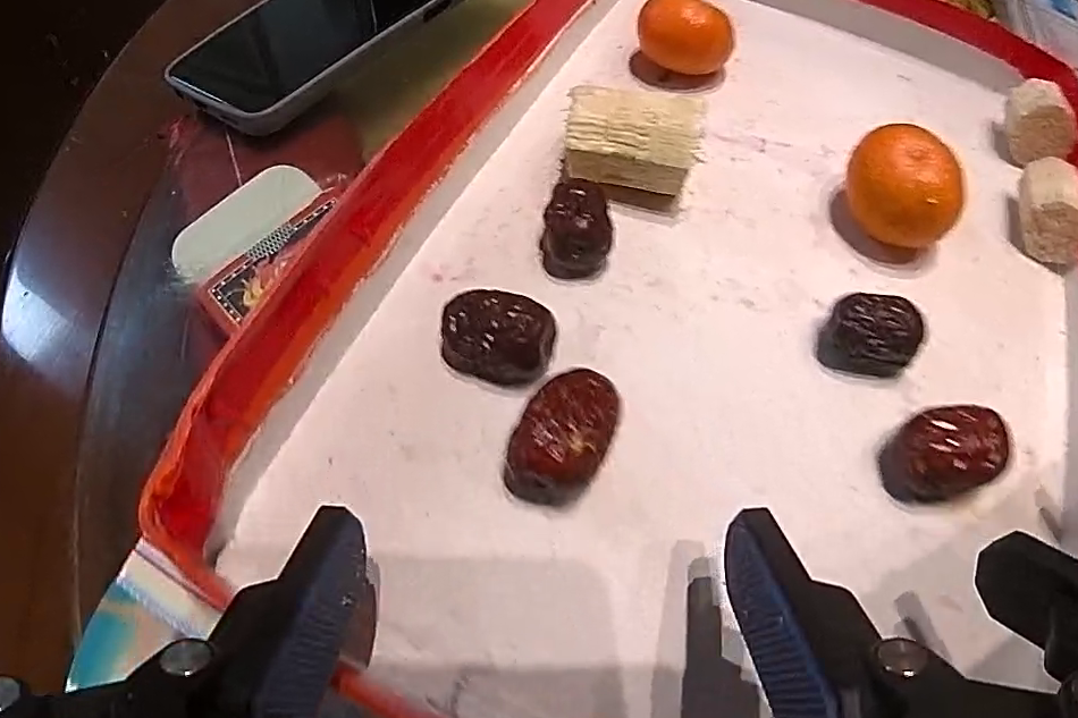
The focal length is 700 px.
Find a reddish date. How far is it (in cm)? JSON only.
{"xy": [562, 438], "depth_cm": 13.7}
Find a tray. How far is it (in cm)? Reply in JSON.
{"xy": [372, 205], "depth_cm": 16.8}
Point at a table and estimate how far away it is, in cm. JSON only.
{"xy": [55, 387], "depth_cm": 20.9}
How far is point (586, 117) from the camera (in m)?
0.181
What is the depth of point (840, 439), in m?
0.156
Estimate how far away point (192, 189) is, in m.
0.222
